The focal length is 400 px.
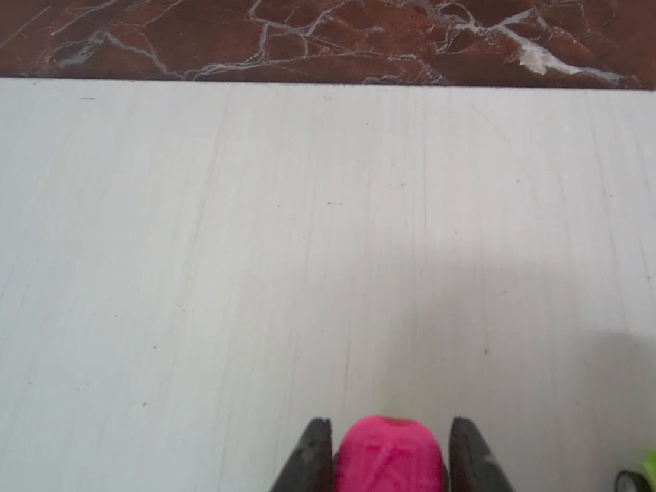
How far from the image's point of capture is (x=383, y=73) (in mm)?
248

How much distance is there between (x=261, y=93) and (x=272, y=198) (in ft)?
0.159

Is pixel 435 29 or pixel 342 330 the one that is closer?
pixel 342 330

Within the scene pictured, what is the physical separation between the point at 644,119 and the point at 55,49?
0.355m

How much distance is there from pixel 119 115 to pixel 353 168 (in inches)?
4.05

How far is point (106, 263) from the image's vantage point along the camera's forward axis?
158 mm

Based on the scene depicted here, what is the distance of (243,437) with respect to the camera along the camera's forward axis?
13.2 centimetres

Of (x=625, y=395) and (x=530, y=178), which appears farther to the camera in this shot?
(x=530, y=178)

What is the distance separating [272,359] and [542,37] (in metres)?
0.251

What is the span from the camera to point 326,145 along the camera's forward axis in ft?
0.528

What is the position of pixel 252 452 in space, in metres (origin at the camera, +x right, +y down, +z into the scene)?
(-0.021, 0.057, 0.130)

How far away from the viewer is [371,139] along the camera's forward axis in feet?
0.522

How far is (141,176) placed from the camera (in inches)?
6.63

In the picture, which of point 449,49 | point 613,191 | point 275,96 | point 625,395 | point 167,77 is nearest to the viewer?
point 625,395

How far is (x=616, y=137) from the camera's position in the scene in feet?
0.469

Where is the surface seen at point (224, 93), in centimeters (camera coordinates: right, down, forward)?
(-4.4, -6.2, 17.7)

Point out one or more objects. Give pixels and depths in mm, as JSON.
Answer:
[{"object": "shelf", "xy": [138, 252], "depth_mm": 158}]

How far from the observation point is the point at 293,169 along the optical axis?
0.524 ft
